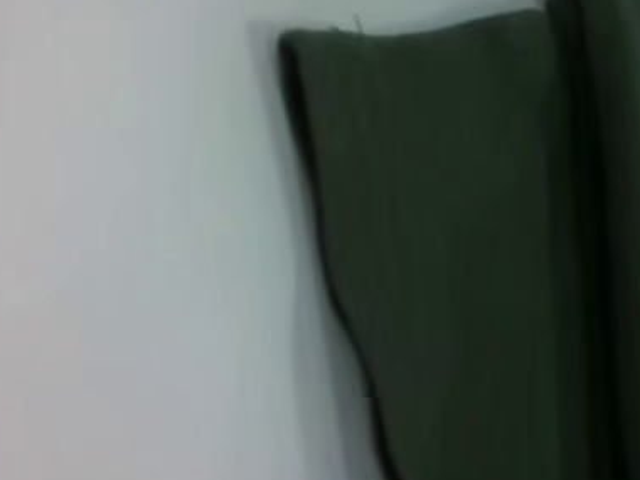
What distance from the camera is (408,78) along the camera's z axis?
9.19 inches

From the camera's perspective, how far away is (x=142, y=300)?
18.4 centimetres

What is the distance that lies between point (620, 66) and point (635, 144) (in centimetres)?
2.2

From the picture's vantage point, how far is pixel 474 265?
0.738 ft

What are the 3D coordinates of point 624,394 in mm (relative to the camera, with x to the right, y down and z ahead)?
(67, 35, 225)

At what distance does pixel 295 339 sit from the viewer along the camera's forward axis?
0.649 feet

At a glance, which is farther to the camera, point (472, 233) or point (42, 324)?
point (472, 233)

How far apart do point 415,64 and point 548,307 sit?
0.210 feet

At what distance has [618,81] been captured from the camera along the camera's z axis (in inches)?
9.92

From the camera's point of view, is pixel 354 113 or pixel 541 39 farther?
pixel 541 39

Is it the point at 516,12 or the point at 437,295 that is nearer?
the point at 437,295

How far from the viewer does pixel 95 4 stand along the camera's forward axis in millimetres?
199

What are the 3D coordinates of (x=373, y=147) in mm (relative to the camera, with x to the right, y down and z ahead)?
(11, -20, 221)

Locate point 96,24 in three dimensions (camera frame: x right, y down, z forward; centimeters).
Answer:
(-4.2, -4.1, 19.8)

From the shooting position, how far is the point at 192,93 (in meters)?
0.20

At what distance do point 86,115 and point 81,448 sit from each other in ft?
0.20

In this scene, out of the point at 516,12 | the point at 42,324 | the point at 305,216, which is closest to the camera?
the point at 42,324

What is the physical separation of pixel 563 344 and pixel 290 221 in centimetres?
7.2

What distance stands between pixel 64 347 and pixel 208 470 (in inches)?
1.27

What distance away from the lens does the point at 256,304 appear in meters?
0.20

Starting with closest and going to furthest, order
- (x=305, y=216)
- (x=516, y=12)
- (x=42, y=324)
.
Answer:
(x=42, y=324) → (x=305, y=216) → (x=516, y=12)

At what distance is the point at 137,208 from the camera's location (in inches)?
7.47
